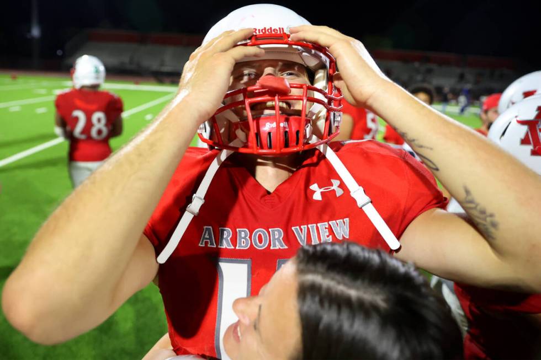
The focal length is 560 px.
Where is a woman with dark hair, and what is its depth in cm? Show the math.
Position in the image: (341, 311)
Opposite edges: (145, 357), (447, 309)
Apparent size = √((447 − 145)² + (357 − 309)²) = 306 px
Physical size ≈ 43.8 cm
Depth = focal length × physical size ÷ apparent size = 560 × 43.8 ÷ 306 = 80.2 cm
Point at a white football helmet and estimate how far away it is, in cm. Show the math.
Position in the image: (275, 90)
Opposite edges: (273, 154), (277, 6)
Apparent size = √((277 − 273)² + (154 − 6)²) = 148 px
Physical size ≈ 31.6 cm
Depth = focal length × physical size ÷ apparent size = 560 × 31.6 ÷ 148 = 119.6 cm
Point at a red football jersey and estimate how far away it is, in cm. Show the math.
Position in the image: (270, 229)
Opposite edges: (159, 279), (415, 160)
Apparent size = √((415 − 159)² + (279 − 160)²) = 282 px
Physical size ≈ 57.4 cm
Depth = focal length × physical size ÷ apparent size = 560 × 57.4 ÷ 282 = 114.0 cm
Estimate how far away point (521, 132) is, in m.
1.464
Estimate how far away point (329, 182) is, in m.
1.184
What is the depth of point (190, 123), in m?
0.995
